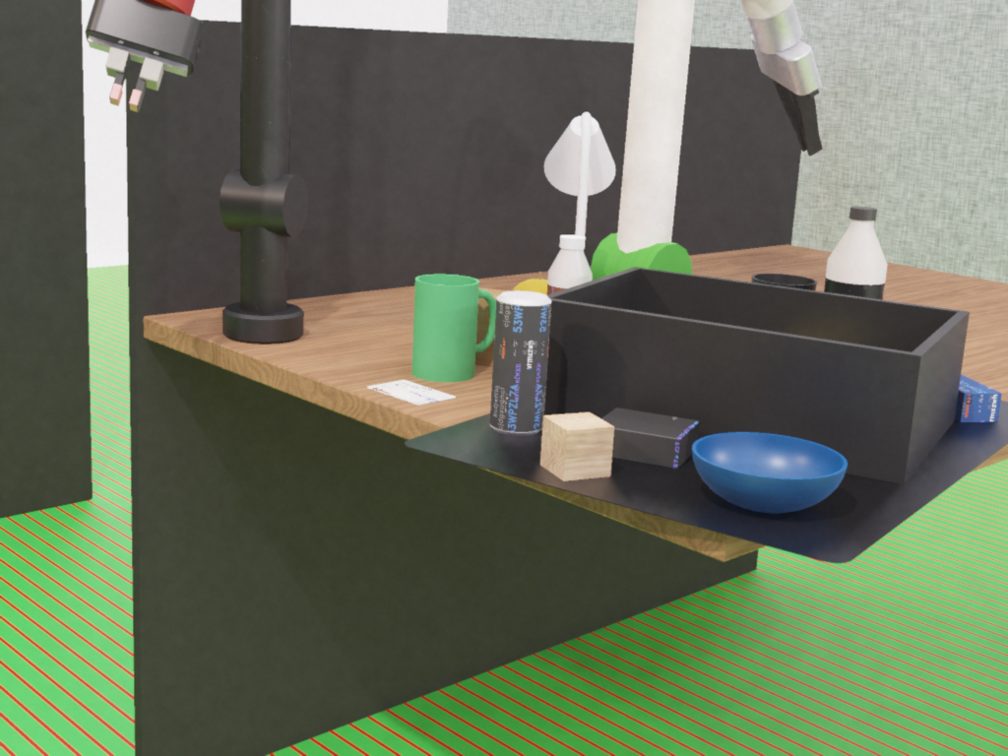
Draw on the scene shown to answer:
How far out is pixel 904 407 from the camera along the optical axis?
48.00 inches

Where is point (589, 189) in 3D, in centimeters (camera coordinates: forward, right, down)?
(197.8, 12.4, -27.5)

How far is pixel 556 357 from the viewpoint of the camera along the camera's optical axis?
54.04 inches

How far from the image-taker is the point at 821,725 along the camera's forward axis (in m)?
2.235

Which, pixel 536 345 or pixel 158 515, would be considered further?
pixel 158 515

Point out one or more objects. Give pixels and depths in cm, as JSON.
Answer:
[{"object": "mug", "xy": [448, 327], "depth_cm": 148.7}, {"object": "card", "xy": [411, 392], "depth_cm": 145.1}]

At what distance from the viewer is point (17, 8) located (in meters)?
2.721

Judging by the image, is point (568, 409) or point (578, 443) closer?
point (578, 443)

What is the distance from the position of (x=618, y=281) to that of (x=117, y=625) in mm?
1363

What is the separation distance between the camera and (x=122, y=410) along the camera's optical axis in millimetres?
3779

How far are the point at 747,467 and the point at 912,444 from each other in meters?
0.159

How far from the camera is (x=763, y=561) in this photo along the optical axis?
2936 millimetres

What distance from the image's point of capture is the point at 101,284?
5496 mm

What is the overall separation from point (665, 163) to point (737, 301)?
0.198 meters

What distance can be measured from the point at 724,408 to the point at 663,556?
138.9cm

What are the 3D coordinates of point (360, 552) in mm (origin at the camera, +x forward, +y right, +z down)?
(2095, -221, 270)

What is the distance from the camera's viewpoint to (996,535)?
318.1 centimetres

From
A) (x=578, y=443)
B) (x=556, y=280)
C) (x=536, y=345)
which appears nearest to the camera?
(x=578, y=443)
